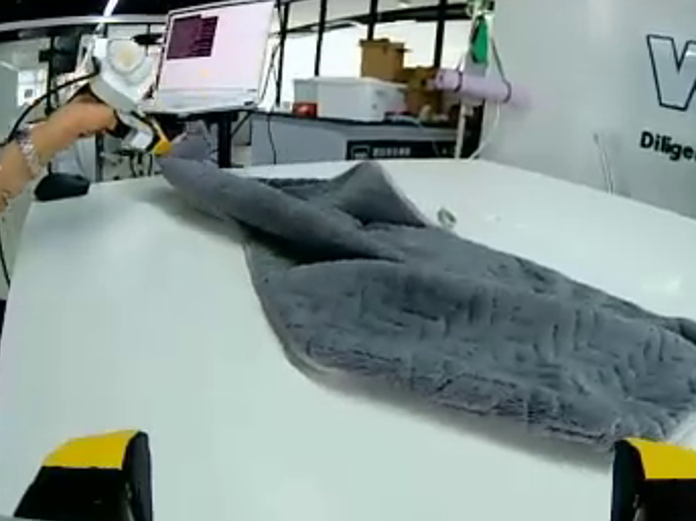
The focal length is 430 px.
depth of the surface at x=435, y=203 (millimeters)	664
deeper object, the surface at x=191, y=501 vs the surface at x=352, y=104	surface at x=352, y=104
larger camera distance the surface at x=461, y=236 or the surface at x=674, y=201	surface at x=674, y=201
measured depth of the surface at x=455, y=408 (millimeters)	224
viewer distance to the surface at x=587, y=384 (millimeters)	222
Euclidean distance the surface at x=435, y=203 to the surface at x=674, y=201 (millimeters)	2583
